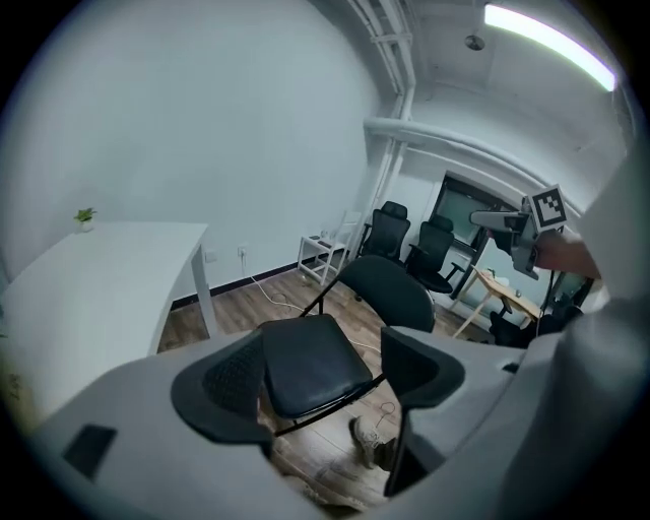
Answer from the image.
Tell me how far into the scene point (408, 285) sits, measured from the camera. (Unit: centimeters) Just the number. 49.2
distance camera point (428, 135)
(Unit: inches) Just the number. 51.1
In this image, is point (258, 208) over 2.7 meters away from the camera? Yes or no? no
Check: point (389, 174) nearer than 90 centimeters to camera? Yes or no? no
